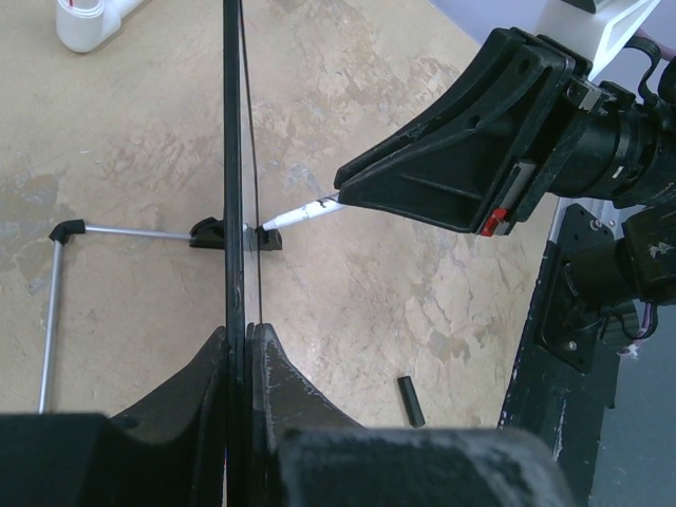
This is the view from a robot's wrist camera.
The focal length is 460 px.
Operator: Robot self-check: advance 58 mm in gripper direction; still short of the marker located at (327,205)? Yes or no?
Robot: Yes
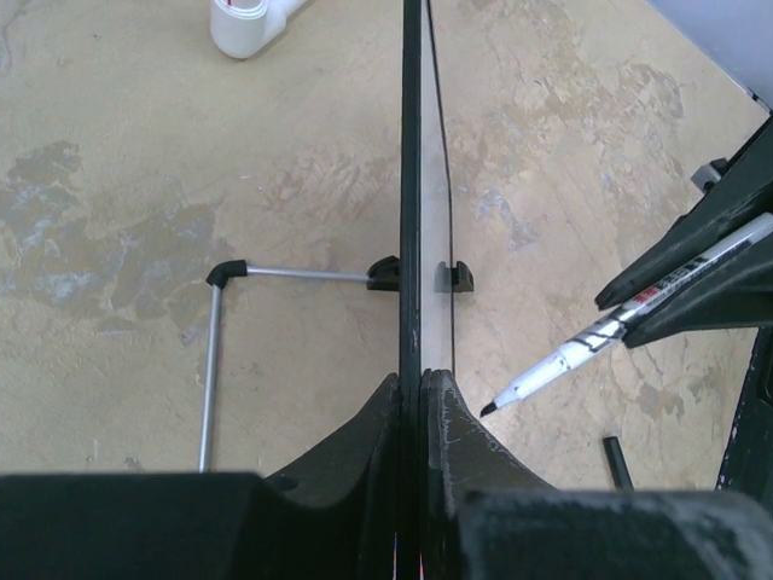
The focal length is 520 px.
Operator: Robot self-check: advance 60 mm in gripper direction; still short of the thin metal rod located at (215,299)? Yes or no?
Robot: Yes
